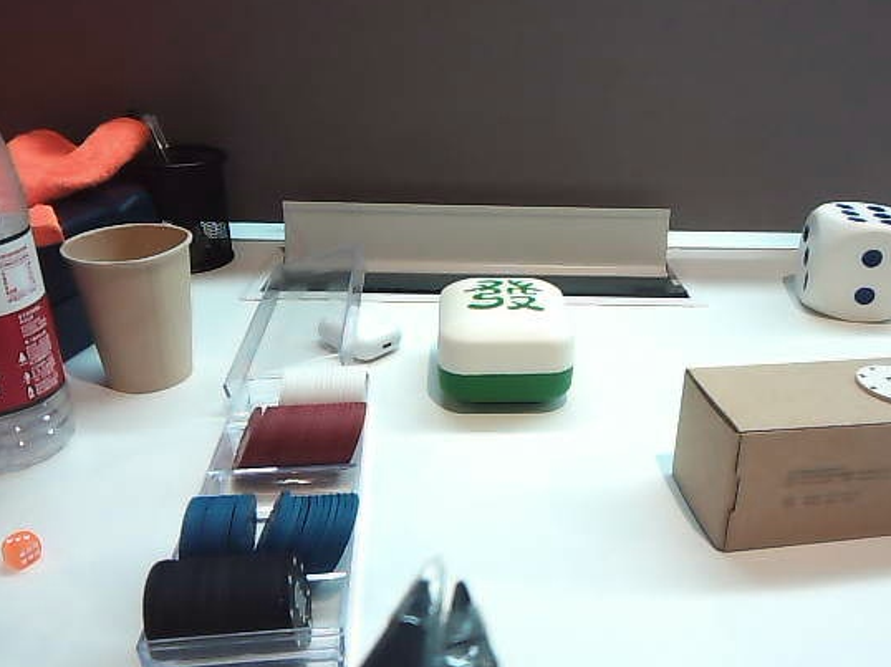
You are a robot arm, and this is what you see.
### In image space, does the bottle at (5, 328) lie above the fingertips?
Yes.

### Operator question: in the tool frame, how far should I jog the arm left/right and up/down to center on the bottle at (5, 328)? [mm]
Left: 248 mm, down: 112 mm.

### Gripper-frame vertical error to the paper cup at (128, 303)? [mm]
Down: 139 mm.

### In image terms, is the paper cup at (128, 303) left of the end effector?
Yes.

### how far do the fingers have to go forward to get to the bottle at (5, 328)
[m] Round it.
~0.26 m.

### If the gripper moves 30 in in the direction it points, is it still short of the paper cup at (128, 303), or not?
No.

